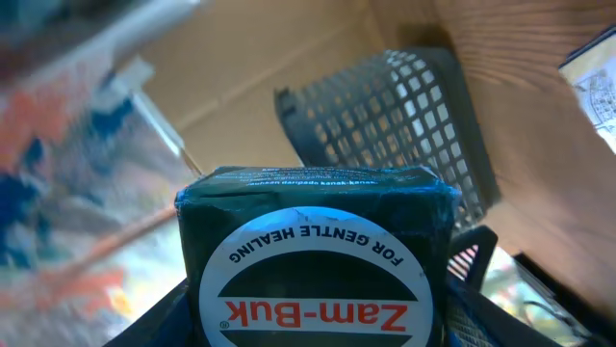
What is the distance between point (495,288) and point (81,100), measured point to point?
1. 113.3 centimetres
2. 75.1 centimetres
1. 113.3 centimetres
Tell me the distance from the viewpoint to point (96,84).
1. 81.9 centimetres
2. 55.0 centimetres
1. 81.9 centimetres
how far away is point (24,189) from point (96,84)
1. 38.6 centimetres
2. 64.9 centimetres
1. 38.6 centimetres
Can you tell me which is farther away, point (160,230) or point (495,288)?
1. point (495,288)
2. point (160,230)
2. point (160,230)
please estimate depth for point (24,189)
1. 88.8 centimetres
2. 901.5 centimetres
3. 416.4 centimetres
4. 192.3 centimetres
1. 88.8 centimetres
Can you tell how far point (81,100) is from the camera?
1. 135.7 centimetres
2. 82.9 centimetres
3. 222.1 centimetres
2. 82.9 centimetres
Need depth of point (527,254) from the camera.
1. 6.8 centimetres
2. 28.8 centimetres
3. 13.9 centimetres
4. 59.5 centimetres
4. 59.5 centimetres
